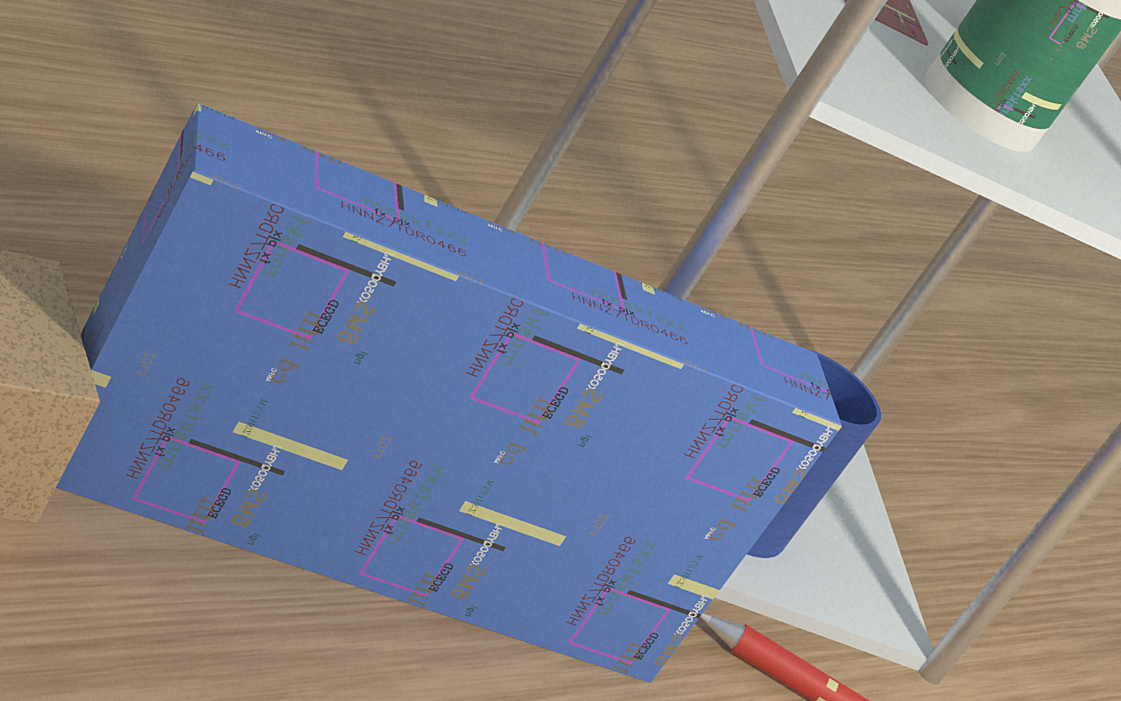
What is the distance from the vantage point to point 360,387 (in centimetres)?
98.7

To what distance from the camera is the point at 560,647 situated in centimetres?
109.5

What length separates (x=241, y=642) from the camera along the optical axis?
3.230 ft

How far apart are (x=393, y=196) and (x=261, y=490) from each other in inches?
6.03

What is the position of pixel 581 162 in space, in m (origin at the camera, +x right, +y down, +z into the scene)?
(0.015, -0.136, 1.568)

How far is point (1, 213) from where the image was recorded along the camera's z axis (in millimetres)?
1152

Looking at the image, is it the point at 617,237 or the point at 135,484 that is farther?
the point at 617,237

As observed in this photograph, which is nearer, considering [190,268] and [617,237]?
[190,268]

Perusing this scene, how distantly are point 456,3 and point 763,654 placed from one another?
0.695m

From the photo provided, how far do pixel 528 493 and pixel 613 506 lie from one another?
42 millimetres

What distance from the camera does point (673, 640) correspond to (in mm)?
1101

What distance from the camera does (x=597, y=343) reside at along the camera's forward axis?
0.987 metres

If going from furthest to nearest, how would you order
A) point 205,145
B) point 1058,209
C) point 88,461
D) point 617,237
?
point 617,237 > point 1058,209 > point 88,461 > point 205,145

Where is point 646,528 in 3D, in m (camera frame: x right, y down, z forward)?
(0.042, 0.087, 1.055)

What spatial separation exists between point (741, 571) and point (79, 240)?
0.410m

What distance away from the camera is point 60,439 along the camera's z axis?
3.111 ft

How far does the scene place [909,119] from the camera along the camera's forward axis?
3.533 ft

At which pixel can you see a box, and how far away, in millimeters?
(433,403), 997 millimeters
